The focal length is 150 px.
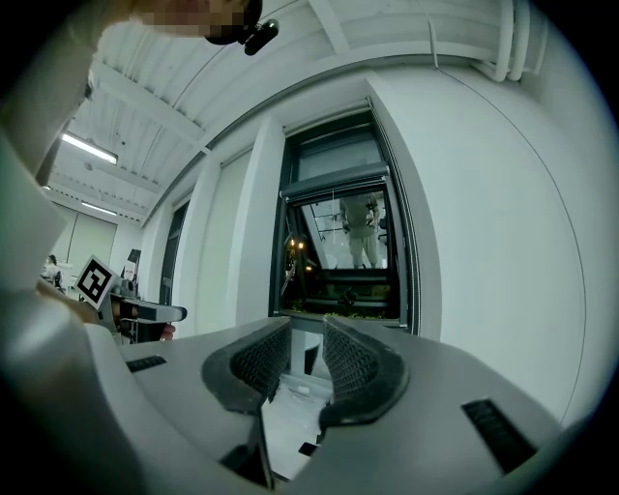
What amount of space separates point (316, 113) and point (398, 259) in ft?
4.231

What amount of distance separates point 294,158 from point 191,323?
187.1 cm

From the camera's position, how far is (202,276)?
118.2 centimetres

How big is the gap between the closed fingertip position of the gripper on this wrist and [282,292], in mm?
855

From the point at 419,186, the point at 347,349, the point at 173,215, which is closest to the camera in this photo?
the point at 347,349

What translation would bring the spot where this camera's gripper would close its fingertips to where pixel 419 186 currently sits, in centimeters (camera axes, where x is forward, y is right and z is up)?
(33.0, 41.5, 27.5)

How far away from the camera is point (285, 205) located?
1.031 metres

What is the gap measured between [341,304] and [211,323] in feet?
3.516

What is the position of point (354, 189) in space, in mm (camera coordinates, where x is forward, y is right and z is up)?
(834, 284, 352)

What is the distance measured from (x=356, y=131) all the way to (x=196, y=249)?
1.876 metres

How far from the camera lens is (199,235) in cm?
128.2

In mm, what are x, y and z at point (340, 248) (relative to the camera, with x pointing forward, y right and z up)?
(1461, 336, -23)

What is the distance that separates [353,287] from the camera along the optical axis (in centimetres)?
121.1

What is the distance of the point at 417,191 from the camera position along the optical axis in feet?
1.546

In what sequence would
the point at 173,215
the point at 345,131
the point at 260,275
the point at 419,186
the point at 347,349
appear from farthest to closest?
the point at 173,215, the point at 345,131, the point at 260,275, the point at 419,186, the point at 347,349

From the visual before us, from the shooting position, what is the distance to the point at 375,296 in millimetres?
1054

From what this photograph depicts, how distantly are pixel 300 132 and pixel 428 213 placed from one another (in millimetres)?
1300

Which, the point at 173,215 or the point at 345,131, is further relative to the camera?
the point at 173,215

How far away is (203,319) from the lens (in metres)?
1.053

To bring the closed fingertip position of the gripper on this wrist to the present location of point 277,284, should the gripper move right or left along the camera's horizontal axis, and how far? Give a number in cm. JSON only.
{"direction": "left", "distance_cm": 18.4}

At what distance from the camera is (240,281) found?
66.3 cm

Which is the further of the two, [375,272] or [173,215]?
[173,215]

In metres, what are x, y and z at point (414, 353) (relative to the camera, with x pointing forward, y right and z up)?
(0.050, 0.049, -0.049)

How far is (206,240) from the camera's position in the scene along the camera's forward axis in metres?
1.285

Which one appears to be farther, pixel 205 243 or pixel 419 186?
pixel 205 243

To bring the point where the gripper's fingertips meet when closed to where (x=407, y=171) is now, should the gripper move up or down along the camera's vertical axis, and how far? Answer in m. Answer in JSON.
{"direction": "up", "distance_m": 0.389}

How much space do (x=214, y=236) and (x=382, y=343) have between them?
1488 mm
